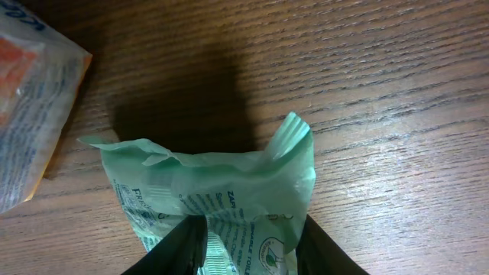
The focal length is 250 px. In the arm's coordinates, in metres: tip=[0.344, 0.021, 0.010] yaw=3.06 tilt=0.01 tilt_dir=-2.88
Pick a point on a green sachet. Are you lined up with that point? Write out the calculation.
Green sachet: at (247, 188)
Where the gripper would land: (241, 227)
Gap right in the image ≈ 0.001 m
Gap up in the image ≈ 0.023 m
Image right, in the arm's axes = (cos(yaw), sin(yaw)) = (cos(3.06), sin(3.06)) = (-0.997, 0.082)
Image up, in the arm's axes = (-sin(yaw), cos(yaw)) = (-0.082, -0.997)
Move = gap right × image right + gap up × image up = 0.001 × (-0.997, 0.082) + 0.023 × (-0.082, -0.997) = (-0.003, -0.023) m
Goal = tip + move = (0.344, 0.021) + (-0.003, -0.023) = (0.341, -0.002) m
Distance to move = √((-0.003)² + (-0.023)²) = 0.023 m
Lined up (within 0.02 m)? 0.023 ≥ 0.02, so no
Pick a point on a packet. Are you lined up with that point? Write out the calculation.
Packet: at (44, 62)
Where the gripper would land: (241, 227)
Gap right in the image ≈ -0.056 m
Gap up in the image ≈ 0.062 m
Image right, in the arm's axes = (cos(yaw), sin(yaw)) = (cos(3.06), sin(3.06)) = (-0.997, 0.082)
Image up, in the arm's axes = (-sin(yaw), cos(yaw)) = (-0.082, -0.997)
Move = gap right × image right + gap up × image up = -0.056 × (-0.997, 0.082) + 0.062 × (-0.082, -0.997) = (0.051, -0.066) m
Goal = tip + move = (0.344, 0.021) + (0.051, -0.066) = (0.395, -0.045) m
Distance to move = √(0.051² + (-0.066)²) = 0.083 m
Lined up (within 0.02 m)? 0.083 ≥ 0.02, so no
